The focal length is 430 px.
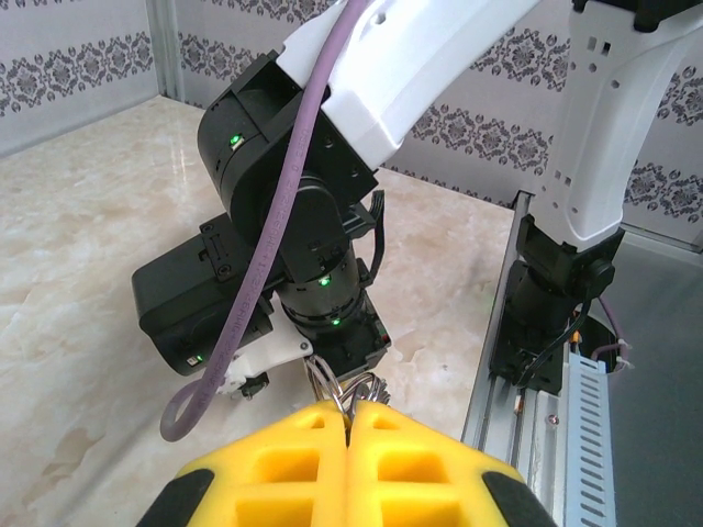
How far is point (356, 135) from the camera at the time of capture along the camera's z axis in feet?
0.62

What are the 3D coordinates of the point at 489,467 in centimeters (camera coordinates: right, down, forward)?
(2.2, 3.1, 6.6)

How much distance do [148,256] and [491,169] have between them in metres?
0.56

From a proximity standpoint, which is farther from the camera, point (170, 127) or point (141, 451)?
point (170, 127)

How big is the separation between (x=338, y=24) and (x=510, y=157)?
60.7 cm

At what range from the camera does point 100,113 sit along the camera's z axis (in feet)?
2.57

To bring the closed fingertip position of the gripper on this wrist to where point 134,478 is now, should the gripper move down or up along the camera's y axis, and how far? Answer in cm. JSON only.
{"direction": "down", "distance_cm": 12.4}

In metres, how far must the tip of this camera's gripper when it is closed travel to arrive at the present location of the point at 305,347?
0.23

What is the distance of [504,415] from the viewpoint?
0.40 meters

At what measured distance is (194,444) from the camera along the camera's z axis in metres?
0.35

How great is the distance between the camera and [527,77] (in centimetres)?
63.9

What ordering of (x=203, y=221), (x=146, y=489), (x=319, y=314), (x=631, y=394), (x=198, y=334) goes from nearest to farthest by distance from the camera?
(x=198, y=334), (x=319, y=314), (x=146, y=489), (x=631, y=394), (x=203, y=221)

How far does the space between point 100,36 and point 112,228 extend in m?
0.43

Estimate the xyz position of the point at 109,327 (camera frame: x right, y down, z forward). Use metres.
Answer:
(-0.230, 0.059, 0.419)

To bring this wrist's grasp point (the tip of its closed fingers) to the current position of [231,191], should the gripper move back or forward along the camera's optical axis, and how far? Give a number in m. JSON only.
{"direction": "forward", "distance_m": 0.095}

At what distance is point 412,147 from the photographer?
0.78m

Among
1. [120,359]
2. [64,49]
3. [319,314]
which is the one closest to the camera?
[319,314]

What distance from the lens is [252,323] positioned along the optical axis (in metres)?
0.25

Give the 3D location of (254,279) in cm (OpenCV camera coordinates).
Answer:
(-3.6, 0.5, 17.4)

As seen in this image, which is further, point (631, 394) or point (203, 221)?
point (203, 221)

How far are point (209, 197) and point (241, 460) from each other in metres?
0.58

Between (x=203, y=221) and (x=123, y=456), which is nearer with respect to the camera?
(x=123, y=456)

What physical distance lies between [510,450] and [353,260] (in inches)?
9.98

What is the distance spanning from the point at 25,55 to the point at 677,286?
1.00 m

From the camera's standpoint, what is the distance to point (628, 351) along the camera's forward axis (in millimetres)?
484

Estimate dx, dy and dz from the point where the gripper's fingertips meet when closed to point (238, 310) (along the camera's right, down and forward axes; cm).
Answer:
(-4.3, -1.7, 7.9)

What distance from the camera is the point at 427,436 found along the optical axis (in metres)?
0.07
